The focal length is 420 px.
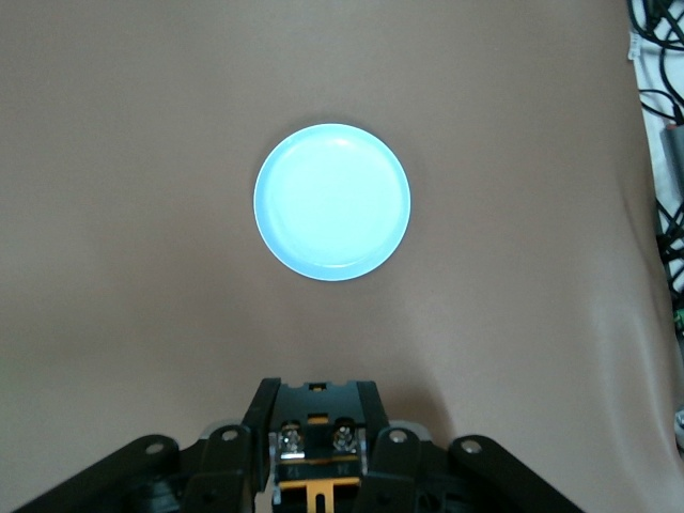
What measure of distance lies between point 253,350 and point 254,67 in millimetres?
349

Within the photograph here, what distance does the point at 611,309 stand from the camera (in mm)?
546

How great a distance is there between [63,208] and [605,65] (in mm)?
669

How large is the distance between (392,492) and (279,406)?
5.9cm

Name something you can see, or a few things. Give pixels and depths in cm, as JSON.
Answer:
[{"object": "blue plate", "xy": [332, 201], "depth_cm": 50.4}]

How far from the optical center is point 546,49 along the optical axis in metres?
0.47

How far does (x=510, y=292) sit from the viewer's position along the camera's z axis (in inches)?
21.19

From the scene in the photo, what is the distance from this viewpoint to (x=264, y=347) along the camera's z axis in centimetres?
55.1

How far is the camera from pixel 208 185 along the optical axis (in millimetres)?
501

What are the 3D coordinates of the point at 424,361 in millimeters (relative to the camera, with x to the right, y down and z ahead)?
(107, 136, 559)

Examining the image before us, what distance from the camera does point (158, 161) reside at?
49.4 cm

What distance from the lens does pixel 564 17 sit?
1.522 feet

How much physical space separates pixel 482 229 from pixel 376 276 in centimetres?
14.5

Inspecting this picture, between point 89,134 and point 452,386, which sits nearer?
point 89,134

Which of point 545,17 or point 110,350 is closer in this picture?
point 545,17

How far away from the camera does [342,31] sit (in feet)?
1.52

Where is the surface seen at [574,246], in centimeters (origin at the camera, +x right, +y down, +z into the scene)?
(29.2, -1.9, 52.5)
